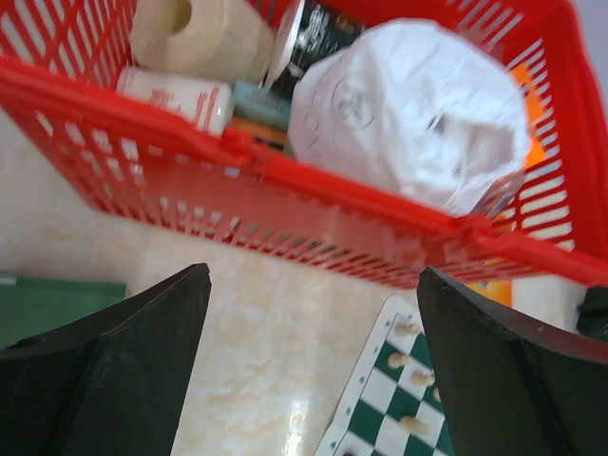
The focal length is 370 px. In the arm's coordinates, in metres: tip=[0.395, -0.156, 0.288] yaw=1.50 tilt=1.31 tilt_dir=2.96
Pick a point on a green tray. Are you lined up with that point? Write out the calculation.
Green tray: pixel (36, 304)
Going straight down, the gripper lands at: (209, 346)
Gap right in the picture ≈ -0.156 m
Gap up in the picture ≈ 0.027 m
Picture right, in the arm's axes = (cos(yaw), sin(yaw)) = (cos(1.50), sin(1.50)) = (0.071, 0.997)
Picture up, in the arm's axes = (-sin(yaw), cos(yaw)) = (-0.997, 0.071)
Move = gap right × picture right + gap up × picture up = -0.156 × (0.071, 0.997) + 0.027 × (-0.997, 0.071) = (-0.038, -0.154) m
Target = tip + move = (0.395, -0.156) + (-0.038, -0.154) = (0.357, -0.310) m
Length of the move = √((-0.038)² + (-0.154)²) = 0.159 m
Lined up (within 0.02 m)? 0.159 ≥ 0.02, so no
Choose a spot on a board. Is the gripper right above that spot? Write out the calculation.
Board: pixel (381, 394)
Going straight down, the gripper lands at: (209, 346)
Gap right in the picture ≈ 0.197 m
Gap up in the picture ≈ -0.045 m
Picture right, in the arm's axes = (cos(yaw), sin(yaw)) = (cos(1.50), sin(1.50)) = (0.071, 0.997)
Picture up, in the arm's axes = (-sin(yaw), cos(yaw)) = (-0.997, 0.071)
Move = gap right × picture right + gap up × picture up = 0.197 × (0.071, 0.997) + (-0.045) × (-0.997, 0.071) = (0.059, 0.193) m
Target = tip + move = (0.395, -0.156) + (0.059, 0.193) = (0.454, 0.037) m
Length of the move = √(0.059² + 0.193²) = 0.202 m
Lined up (within 0.02 m)? 0.202 ≥ 0.02, so no
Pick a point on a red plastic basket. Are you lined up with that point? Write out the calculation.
Red plastic basket: pixel (134, 159)
Going straight down, the gripper lands at: (209, 346)
Gap right in the picture ≈ -0.084 m
Gap up in the picture ≈ 0.091 m
Picture right, in the arm's axes = (cos(yaw), sin(yaw)) = (cos(1.50), sin(1.50)) = (0.071, 0.997)
Picture up, in the arm's axes = (-sin(yaw), cos(yaw)) = (-0.997, 0.071)
Move = gap right × picture right + gap up × picture up = -0.084 × (0.071, 0.997) + 0.091 × (-0.997, 0.071) = (-0.097, -0.077) m
Target = tip + move = (0.395, -0.156) + (-0.097, -0.077) = (0.298, -0.233) m
Length of the move = √((-0.097)² + (-0.077)²) = 0.124 m
Lined up (within 0.02 m)? 0.124 ≥ 0.02, so no
